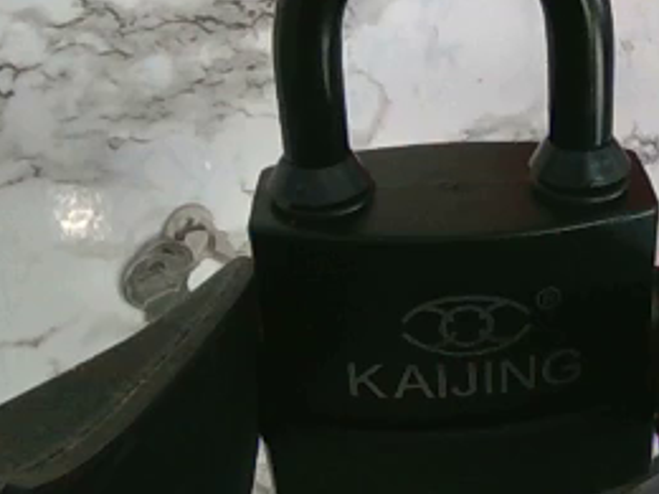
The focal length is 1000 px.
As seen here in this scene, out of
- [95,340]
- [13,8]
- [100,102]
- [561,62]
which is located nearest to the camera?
[561,62]

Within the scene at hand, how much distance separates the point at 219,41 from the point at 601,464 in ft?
0.699

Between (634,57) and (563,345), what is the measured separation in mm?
393

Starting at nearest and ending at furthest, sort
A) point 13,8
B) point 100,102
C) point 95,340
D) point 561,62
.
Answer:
point 561,62, point 13,8, point 100,102, point 95,340

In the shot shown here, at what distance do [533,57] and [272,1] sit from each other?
14.9cm

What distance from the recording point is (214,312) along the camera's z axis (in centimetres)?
12.5

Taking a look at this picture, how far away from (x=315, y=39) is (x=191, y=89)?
0.200 m

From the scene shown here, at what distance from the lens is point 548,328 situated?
0.127 meters

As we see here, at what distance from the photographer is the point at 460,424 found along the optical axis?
13.3 centimetres

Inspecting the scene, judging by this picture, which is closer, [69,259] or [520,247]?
[520,247]

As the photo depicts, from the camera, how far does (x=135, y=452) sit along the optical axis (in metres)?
0.094

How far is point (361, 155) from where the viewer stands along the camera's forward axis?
13.9cm

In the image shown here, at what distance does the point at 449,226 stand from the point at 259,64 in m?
0.215

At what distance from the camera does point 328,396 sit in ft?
0.439

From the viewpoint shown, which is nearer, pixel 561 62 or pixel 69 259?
pixel 561 62

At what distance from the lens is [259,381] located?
0.137m

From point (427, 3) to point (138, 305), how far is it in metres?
0.153

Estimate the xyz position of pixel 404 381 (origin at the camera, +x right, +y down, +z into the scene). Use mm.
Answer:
(10, 17, 131)

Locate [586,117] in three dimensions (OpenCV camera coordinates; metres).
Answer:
(0.032, -0.016, 0.121)

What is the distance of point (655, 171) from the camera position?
52.9 centimetres

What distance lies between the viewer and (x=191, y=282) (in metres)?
0.333

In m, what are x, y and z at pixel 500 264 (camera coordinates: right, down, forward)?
(0.021, 0.002, 0.122)
